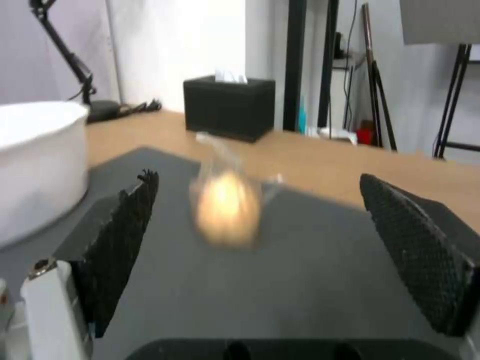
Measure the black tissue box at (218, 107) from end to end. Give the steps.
True span ~ 22.9 cm
Opposite edges: (184, 105), (274, 111)
Span in the image = sqrt((274 - 184)**2 + (111 - 105)**2) = 90 px
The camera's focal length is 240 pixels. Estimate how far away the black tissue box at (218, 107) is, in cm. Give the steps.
Depth = focal length * true span / span in the image = 240 * 22.9 / 90 = 61.1 cm
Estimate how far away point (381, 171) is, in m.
0.44
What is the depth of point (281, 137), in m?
0.59
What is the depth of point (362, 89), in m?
2.56
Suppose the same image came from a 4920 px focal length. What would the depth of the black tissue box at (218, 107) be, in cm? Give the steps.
Depth = focal length * true span / span in the image = 4920 * 22.9 / 90 = 1251.9 cm
